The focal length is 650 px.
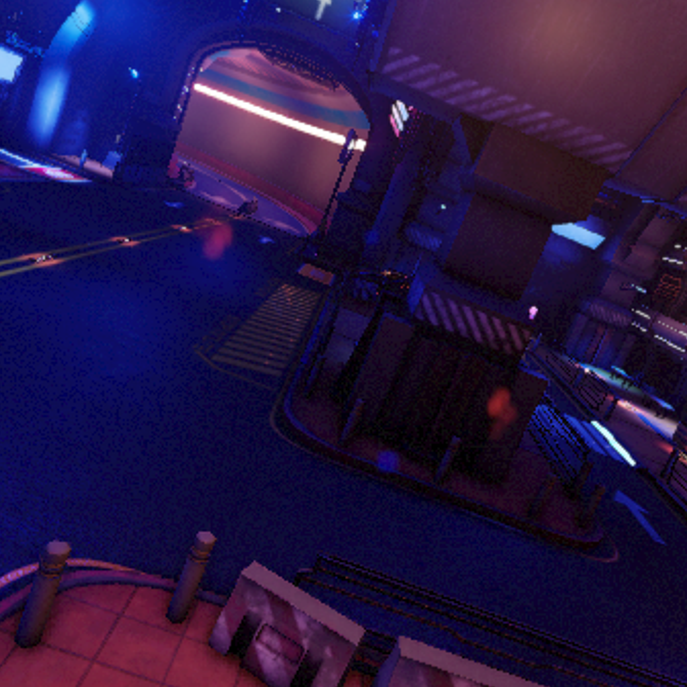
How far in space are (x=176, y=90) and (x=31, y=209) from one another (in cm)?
2315

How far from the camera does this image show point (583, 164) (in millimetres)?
13914

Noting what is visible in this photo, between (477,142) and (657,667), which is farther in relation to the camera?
(477,142)

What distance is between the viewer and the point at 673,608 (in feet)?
42.3

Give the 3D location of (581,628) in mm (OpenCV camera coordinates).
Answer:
(4023, 4775, 10850)

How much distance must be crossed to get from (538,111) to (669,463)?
44.5 feet

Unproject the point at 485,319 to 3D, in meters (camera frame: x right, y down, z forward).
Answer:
(3.30, -0.55, 14.83)

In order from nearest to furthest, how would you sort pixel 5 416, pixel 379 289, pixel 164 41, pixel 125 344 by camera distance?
pixel 5 416, pixel 125 344, pixel 379 289, pixel 164 41

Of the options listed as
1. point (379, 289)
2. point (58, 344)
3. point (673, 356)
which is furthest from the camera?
point (673, 356)

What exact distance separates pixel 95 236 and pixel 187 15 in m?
23.1

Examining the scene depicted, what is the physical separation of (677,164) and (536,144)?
2.94m

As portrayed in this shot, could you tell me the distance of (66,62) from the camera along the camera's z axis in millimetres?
35122

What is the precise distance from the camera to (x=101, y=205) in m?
29.8

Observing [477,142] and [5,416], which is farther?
[477,142]

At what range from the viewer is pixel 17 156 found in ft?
110

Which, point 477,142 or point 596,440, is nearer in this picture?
point 477,142

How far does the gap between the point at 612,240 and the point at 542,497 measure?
32.2 meters

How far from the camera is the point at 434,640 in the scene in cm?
911

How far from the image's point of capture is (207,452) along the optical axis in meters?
11.8

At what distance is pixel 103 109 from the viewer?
41.5 metres

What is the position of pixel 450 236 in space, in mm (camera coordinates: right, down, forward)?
(2630, -2605, 15625)

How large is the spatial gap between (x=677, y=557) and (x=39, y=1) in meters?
43.1

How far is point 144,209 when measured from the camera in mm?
33151
